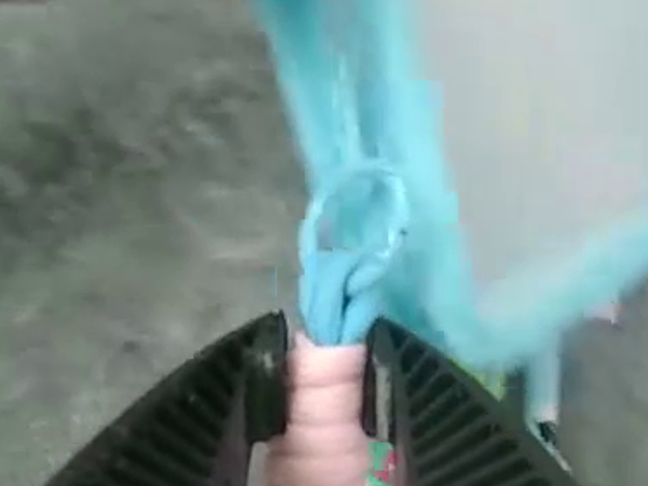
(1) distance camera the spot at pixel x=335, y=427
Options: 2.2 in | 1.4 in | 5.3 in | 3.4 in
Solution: 5.3 in
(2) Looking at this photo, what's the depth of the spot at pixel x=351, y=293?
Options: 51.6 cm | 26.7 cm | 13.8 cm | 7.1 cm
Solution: 13.8 cm
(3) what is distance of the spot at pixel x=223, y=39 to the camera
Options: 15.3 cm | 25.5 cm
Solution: 25.5 cm
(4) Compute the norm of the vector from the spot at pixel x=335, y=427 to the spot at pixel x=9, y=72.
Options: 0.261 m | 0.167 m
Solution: 0.167 m
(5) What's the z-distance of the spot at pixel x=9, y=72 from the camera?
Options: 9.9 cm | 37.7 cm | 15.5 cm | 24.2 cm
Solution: 24.2 cm
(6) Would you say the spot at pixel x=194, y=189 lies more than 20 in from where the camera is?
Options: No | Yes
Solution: No
